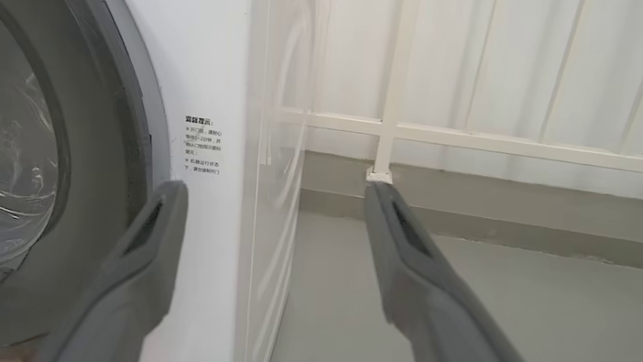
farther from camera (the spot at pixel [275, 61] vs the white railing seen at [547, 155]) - the white railing seen at [547, 155]
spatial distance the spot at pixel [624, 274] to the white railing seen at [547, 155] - 0.35 metres
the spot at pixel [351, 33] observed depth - 1.33 metres
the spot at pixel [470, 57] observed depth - 1.33 metres
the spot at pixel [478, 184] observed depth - 1.45 metres
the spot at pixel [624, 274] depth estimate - 1.23 metres
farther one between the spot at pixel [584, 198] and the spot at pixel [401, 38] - the spot at pixel [584, 198]
